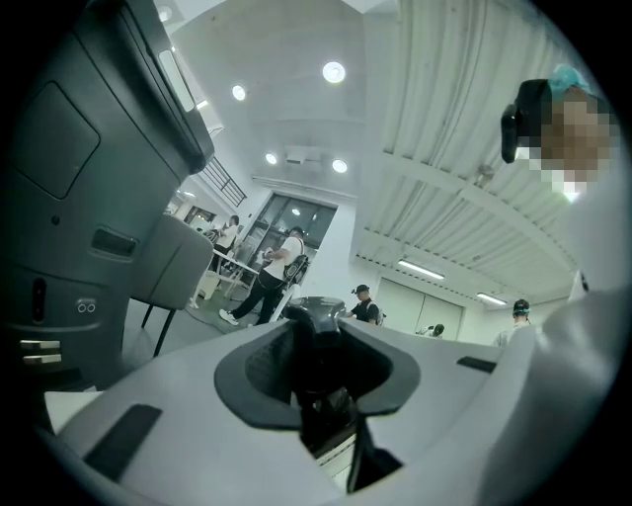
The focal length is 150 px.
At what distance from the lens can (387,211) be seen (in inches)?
95.30

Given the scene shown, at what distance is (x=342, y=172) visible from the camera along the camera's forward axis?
15.025 ft

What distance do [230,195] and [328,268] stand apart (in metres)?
4.740

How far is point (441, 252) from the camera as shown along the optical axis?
8.532 feet

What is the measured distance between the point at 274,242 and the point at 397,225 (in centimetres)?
437.8

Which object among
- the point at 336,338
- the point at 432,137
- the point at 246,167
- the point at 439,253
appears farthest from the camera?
the point at 246,167

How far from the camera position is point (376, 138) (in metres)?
1.190

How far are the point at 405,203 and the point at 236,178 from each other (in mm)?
5920

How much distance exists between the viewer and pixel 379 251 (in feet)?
12.621

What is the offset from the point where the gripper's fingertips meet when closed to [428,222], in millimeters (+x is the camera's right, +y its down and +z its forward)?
(1928, -467, 2026)

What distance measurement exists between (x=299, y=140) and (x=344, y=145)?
145.8 centimetres

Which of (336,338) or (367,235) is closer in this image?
(336,338)

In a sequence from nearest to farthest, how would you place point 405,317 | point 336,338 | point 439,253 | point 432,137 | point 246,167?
point 336,338 < point 432,137 < point 439,253 < point 405,317 < point 246,167

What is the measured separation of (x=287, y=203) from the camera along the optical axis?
616.6cm

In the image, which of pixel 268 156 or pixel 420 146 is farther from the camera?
pixel 268 156

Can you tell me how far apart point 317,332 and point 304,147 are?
5.336m

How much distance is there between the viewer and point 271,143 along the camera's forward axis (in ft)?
14.961

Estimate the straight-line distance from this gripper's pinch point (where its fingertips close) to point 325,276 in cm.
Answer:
472.9

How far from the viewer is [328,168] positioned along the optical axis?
4.672m

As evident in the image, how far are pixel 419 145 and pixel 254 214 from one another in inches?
231.31

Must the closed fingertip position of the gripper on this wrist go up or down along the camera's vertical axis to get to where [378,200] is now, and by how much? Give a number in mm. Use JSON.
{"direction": "up", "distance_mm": 833}

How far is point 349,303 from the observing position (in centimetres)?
439.7

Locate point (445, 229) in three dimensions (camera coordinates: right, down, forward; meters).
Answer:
(2.247, -0.298, 2.027)

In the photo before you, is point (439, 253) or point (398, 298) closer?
point (439, 253)

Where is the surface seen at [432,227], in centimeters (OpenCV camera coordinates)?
(206.1, -34.0, 217.8)

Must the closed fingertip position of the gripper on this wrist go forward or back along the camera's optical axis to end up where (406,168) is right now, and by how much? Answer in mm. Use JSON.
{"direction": "forward", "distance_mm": 1322}

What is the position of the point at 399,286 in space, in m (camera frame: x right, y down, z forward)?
(2.850, 1.293, 4.456)
